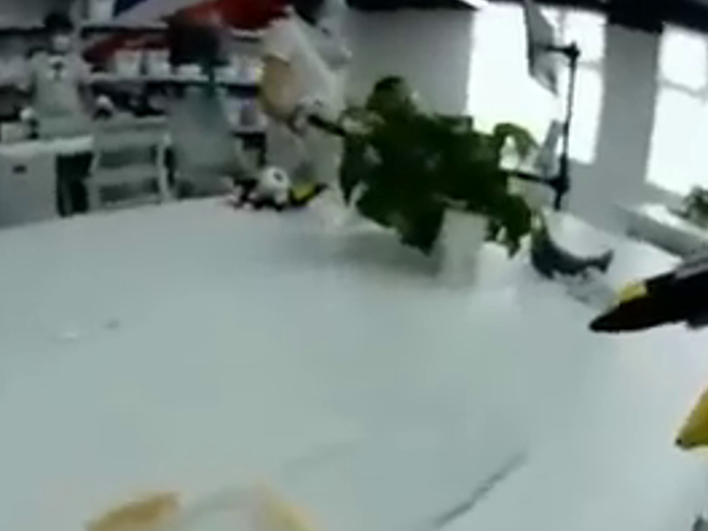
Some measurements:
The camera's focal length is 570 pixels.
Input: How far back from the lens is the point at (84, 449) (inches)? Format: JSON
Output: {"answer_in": 15.2}
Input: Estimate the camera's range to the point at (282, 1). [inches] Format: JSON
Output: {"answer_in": 216.5}
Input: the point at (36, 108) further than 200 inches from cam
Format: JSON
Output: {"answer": false}
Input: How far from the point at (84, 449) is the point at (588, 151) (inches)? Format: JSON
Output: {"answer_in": 206.7}
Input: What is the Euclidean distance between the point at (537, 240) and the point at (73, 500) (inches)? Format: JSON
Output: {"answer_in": 37.6}
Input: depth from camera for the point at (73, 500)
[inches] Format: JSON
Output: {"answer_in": 13.0}
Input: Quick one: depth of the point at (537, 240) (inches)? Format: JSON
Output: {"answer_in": 42.5}
